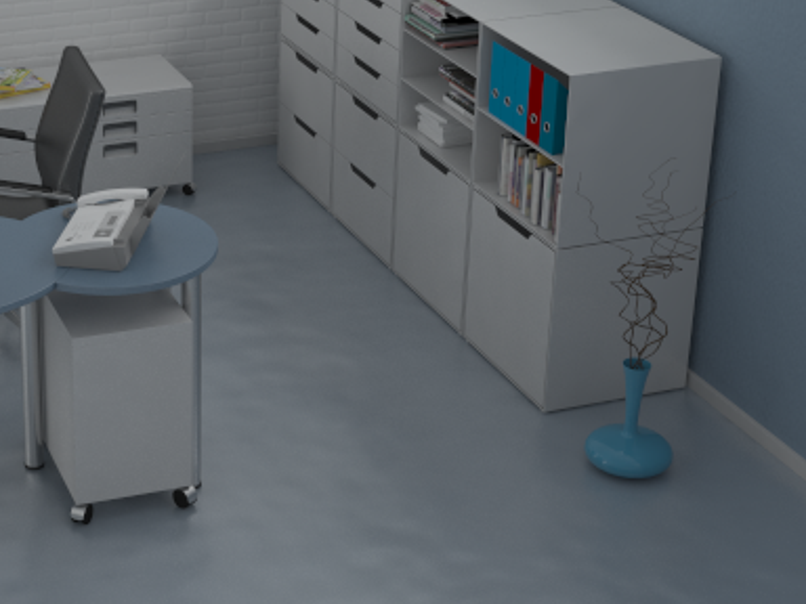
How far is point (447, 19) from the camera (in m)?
6.49
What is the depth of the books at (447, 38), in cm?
653.2
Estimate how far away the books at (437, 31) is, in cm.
653.0
